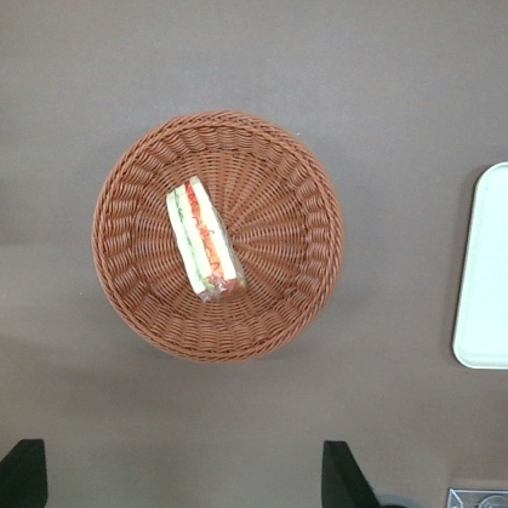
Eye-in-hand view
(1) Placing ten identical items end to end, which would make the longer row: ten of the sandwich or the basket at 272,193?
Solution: the basket
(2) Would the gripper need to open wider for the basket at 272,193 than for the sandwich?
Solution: yes
